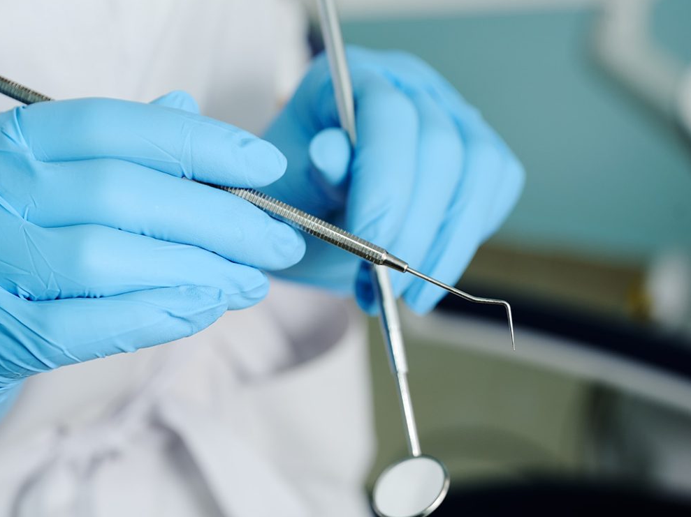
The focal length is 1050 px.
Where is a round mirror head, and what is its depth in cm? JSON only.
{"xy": [410, 489], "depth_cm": 29.8}
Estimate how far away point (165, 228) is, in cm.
29.6
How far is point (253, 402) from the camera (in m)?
0.41
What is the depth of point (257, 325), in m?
0.43
